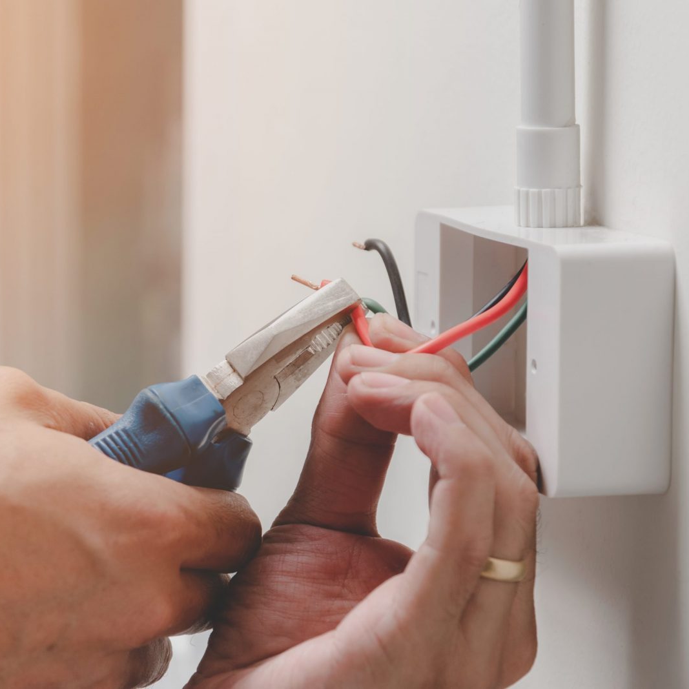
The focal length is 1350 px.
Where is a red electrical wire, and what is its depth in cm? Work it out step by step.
Location: (454, 330)
Edges: (359, 338), (518, 303)
Apparent size = √((518 − 359)² + (338 − 303)²) = 163 px
Physical size ≈ 5.2 cm
Depth = focal length × physical size / apparent size = 1350 × 5.2 / 163 = 43.1 cm
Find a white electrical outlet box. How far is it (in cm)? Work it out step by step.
Location: (564, 341)
Edges: (467, 208), (667, 485)
Apparent size = √((667 − 467)² + (485 − 208)²) = 342 px
Physical size ≈ 10.1 cm
Depth = focal length × physical size / apparent size = 1350 × 10.1 / 342 = 39.9 cm
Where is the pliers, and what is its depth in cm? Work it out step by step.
Location: (228, 396)
Edges: (131, 466), (360, 299)
Apparent size = √((360 − 131)² + (466 − 299)²) = 283 px
Physical size ≈ 9.0 cm
Depth = focal length × physical size / apparent size = 1350 × 9.0 / 283 = 42.9 cm
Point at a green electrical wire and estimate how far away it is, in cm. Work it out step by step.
Location: (499, 339)
Edges: (470, 370), (525, 301)
Apparent size = √((525 − 470)² + (370 − 301)²) = 88 px
Physical size ≈ 3.0 cm
Depth = focal length × physical size / apparent size = 1350 × 3.0 / 88 = 46.0 cm
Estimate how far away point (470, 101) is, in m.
0.518
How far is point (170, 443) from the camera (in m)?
0.421
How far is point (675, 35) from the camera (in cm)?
38.8
